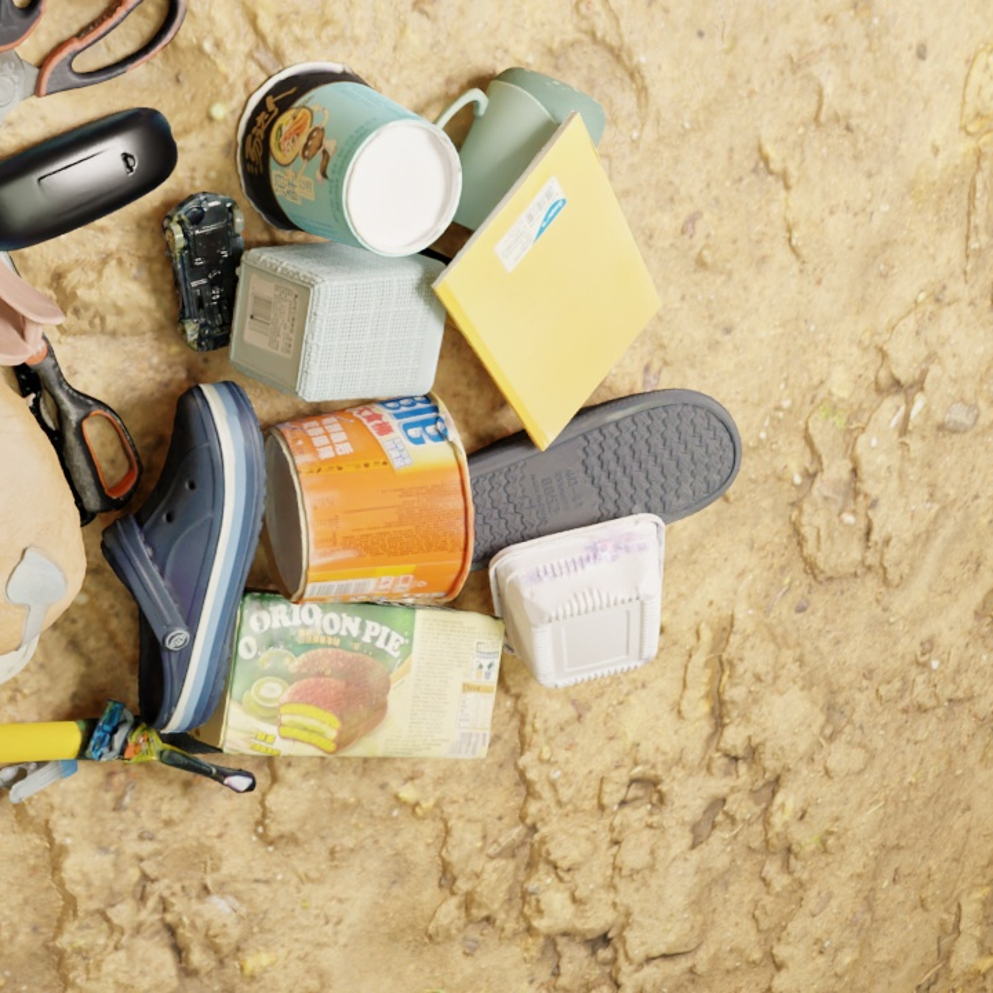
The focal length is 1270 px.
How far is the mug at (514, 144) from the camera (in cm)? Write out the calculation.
Opposite edges: (453, 219), (603, 110)
Real size across the view ~ 12.3 cm
Size in the image = sqrt((603 - 453)**2 + (219 - 110)**2) = 185 px
Depth = focal length * real size / size in the image = 1270 * 12.3 / 185 = 84.4 cm
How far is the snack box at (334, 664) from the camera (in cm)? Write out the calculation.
Opposite edges: (228, 673), (494, 695)
Real size across the view ~ 19.9 cm
Size in the image = sqrt((494 - 228)**2 + (695 - 673)**2) = 267 px
Depth = focal length * real size / size in the image = 1270 * 19.9 / 267 = 94.7 cm
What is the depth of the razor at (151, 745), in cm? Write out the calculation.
Opposite edges: (84, 739), (254, 776)
Real size across the view ~ 12.3 cm
Size in the image = sqrt((254 - 84)**2 + (776 - 739)**2) = 174 px
Depth = focal length * real size / size in the image = 1270 * 12.3 / 174 = 89.8 cm
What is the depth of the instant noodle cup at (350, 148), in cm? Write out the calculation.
Opposite edges: (236, 159), (460, 159)
Real size across the view ~ 13.5 cm
Size in the image = 460 - 236 = 224 px
Depth = focal length * real size / size in the image = 1270 * 13.5 / 224 = 76.5 cm
